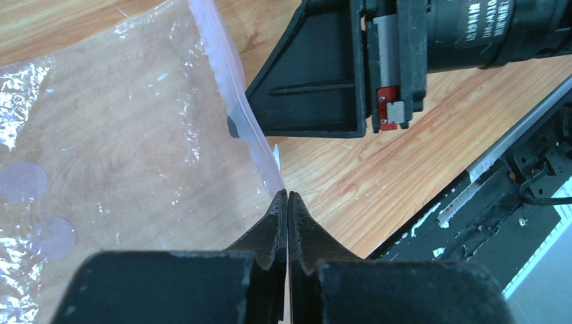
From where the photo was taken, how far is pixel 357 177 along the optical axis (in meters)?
0.253

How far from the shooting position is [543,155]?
0.309 metres

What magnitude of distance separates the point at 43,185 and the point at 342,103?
19.5 centimetres

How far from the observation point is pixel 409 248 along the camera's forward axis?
0.266 m

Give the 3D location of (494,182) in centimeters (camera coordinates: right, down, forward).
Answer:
(21.2, 1.9, 30.1)

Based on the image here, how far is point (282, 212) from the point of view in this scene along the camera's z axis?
0.114 meters

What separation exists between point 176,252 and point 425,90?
11.4cm

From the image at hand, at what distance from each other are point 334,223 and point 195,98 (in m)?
0.148

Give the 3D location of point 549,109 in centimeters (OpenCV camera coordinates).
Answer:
(29.4, -6.3, 32.8)

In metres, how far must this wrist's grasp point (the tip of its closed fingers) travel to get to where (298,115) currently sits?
0.044

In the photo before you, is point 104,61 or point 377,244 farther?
point 377,244

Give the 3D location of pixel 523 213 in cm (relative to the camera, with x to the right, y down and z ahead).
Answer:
(24.5, 5.1, 30.4)

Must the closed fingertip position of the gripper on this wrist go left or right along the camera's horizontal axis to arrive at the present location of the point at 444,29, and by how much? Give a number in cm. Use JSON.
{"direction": "right", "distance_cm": 6.3}

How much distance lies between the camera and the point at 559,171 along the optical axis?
12.32 inches

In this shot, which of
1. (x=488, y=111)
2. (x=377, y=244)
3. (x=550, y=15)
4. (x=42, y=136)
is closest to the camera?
(x=550, y=15)

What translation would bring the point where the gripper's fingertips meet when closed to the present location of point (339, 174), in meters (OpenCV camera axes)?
(0.042, -0.009, 0.099)

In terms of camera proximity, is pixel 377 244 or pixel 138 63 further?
pixel 377 244

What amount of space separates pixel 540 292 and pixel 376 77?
34.1 cm

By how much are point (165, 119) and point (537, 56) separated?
21.6 cm

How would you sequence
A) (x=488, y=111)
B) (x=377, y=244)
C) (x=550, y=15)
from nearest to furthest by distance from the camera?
(x=550, y=15) < (x=377, y=244) < (x=488, y=111)

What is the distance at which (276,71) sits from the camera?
5.91 inches

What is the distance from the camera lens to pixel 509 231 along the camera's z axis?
0.297 m

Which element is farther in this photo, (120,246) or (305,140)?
(305,140)

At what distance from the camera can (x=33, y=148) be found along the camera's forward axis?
0.185m

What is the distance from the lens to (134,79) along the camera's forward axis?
20.5 centimetres

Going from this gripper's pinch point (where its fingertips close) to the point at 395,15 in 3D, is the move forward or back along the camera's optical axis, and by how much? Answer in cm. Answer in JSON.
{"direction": "back", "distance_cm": 3.5}

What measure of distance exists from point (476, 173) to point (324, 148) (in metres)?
0.171
